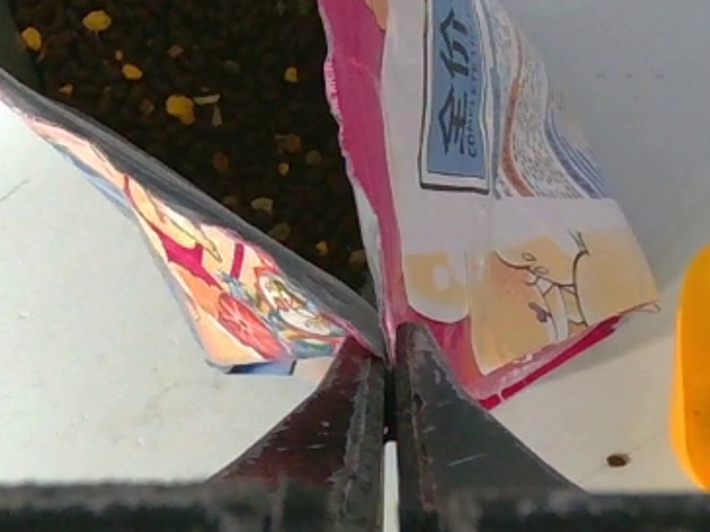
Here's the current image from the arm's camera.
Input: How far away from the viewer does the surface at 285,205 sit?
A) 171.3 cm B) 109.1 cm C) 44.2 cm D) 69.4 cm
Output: C
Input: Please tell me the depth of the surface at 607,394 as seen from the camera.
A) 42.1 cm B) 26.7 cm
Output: A
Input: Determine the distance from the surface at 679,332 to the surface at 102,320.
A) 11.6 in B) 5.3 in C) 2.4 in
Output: A
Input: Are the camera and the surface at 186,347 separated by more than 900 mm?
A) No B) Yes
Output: A
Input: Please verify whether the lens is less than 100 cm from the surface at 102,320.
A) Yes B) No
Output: A
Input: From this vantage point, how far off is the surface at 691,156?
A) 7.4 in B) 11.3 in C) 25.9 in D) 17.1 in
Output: D
